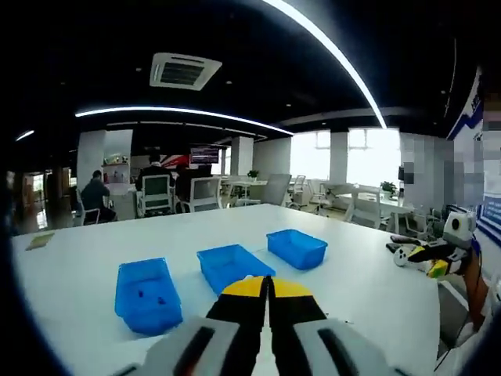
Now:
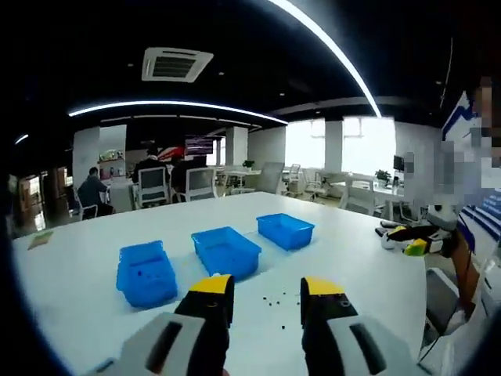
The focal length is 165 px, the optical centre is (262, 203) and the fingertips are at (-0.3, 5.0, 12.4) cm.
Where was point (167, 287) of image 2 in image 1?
[170, 311]
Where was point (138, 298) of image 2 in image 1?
[138, 323]
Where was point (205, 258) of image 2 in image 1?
[212, 279]
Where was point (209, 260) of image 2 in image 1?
[217, 282]
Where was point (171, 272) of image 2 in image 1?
[175, 295]
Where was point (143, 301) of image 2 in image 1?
[144, 326]
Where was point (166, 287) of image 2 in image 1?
[169, 311]
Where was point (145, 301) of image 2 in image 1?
[146, 327]
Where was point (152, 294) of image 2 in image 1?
[153, 319]
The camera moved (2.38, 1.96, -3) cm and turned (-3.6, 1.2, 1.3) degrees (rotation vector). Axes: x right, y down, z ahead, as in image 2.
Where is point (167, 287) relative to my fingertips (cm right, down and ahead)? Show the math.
In image 1: (170, 311)
Lens distortion: too large to triangulate
Estimated depth ≈ 24.0 cm
Right of the camera ≈ -17.6 cm
Down from the camera ≈ 15.4 cm
From the fingertips = (right, down, depth) − fingertips = (-17.6, 15.4, 24.0) − (-0.3, 5.0, 12.4) = (-17.3, 10.4, 11.6) cm
Between the fingers? no
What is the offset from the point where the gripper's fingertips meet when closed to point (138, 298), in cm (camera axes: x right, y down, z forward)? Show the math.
In image 1: (138, 323)
Lens distortion: too large to triangulate
Estimated depth ≈ 19.8 cm
Right of the camera ≈ -22.6 cm
Down from the camera ≈ 17.3 cm
From the fingertips = (right, down, depth) − fingertips = (-22.6, 17.3, 19.8) − (-0.3, 5.0, 12.4) = (-22.3, 12.3, 7.4) cm
Between the fingers? no
